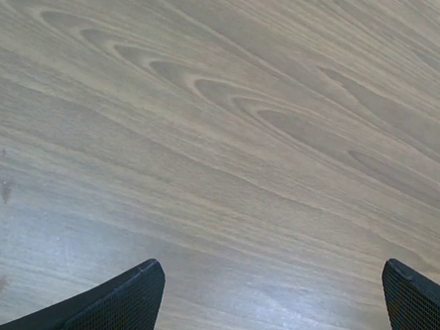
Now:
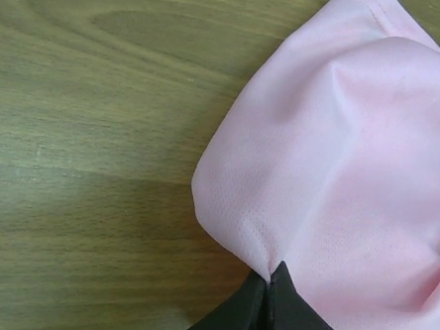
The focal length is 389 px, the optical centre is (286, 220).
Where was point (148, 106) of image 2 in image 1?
[275, 155]
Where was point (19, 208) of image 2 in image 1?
[208, 187]
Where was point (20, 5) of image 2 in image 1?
[230, 100]
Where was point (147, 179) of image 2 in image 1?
[269, 190]
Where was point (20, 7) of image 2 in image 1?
[230, 101]
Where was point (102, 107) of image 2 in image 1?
[255, 150]
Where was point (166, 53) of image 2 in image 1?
[288, 132]
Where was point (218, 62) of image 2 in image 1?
[312, 142]
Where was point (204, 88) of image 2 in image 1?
[303, 153]
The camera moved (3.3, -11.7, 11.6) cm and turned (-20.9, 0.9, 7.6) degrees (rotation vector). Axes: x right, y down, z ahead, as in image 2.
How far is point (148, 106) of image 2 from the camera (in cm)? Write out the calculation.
In image 1: (275, 155)
Lens distortion: small
Without the rotation = (275, 155) rotated by (20.9, -0.9, -7.6) degrees = (247, -5)
Shift in y = -5 - 106 = -111 px
Pixels from centre = -5 - 220 = -225 px
Depth = (focal length × move down - pixels from centre × move ahead) / shift = (389 × (-11.7) - (-225) × 11.6) / (-111) = (-4551.3 - (-2610)) / (-111) = -1941.3 / (-111) = 17.5 cm
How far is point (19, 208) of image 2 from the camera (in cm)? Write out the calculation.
In image 1: (208, 187)
Lens distortion: too large to triangulate
Depth ≈ 15.5 cm
